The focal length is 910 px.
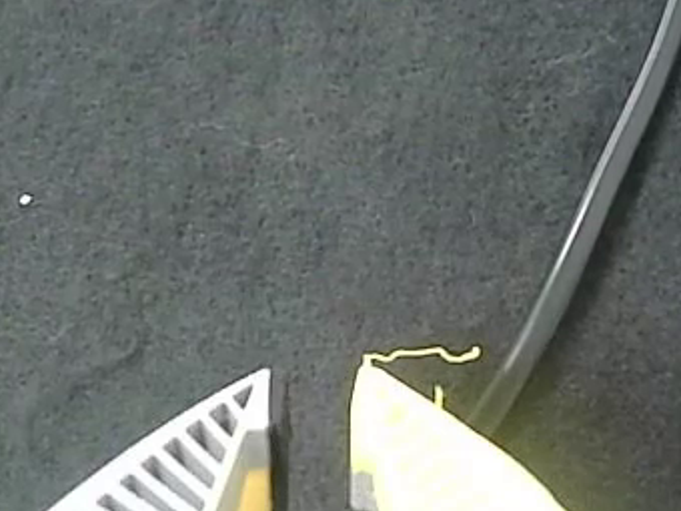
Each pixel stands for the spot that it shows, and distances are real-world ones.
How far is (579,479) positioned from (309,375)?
45mm

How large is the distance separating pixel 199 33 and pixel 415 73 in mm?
42

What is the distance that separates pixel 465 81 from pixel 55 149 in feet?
0.253

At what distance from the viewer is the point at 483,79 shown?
6.06 inches

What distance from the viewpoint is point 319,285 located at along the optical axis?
0.153 meters

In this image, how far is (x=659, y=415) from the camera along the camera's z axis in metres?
0.137

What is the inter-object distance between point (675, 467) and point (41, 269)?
112 mm

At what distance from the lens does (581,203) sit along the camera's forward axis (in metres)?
0.146

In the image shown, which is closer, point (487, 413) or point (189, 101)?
point (487, 413)

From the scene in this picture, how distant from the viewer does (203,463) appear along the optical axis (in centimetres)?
10.7

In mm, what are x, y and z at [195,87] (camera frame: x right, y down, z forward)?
(-27, -31, 166)

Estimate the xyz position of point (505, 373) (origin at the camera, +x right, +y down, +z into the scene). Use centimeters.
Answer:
(2.6, 1.9, 14.3)

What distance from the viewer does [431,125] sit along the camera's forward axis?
154mm

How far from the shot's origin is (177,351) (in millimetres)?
157

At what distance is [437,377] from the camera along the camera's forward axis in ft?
0.479

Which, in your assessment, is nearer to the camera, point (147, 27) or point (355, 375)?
point (355, 375)

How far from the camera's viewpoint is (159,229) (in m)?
0.162

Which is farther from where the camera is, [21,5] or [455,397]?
[21,5]

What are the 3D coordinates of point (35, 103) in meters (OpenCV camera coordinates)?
(-0.058, -0.029, 0.174)

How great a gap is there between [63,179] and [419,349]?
74 millimetres
